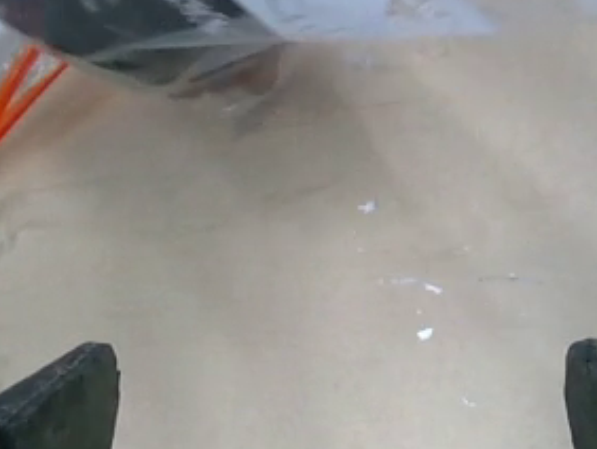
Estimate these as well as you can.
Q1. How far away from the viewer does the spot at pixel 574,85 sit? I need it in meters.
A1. approx. 0.406 m

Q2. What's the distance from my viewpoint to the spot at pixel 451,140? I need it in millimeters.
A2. approx. 412 mm

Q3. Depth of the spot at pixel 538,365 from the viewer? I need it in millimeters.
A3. approx. 357 mm

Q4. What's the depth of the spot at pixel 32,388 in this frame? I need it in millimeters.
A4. approx. 118 mm

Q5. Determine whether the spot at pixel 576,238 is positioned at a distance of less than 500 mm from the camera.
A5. yes

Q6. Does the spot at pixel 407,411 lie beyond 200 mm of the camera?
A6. yes

